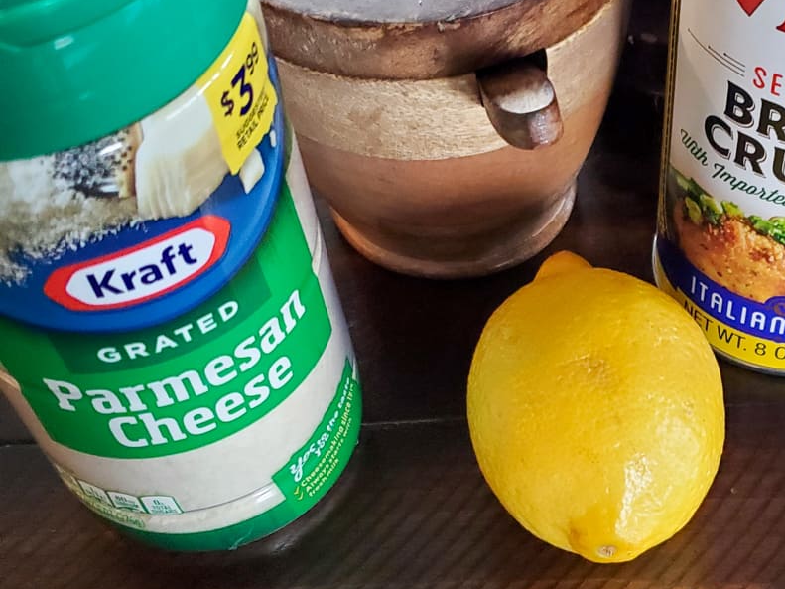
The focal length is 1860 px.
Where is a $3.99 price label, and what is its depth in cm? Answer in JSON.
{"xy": [240, 93], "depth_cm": 33.7}
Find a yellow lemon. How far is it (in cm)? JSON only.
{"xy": [595, 410], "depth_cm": 38.4}
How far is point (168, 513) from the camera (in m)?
0.398
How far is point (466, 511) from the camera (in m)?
0.422
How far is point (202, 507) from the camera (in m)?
0.399
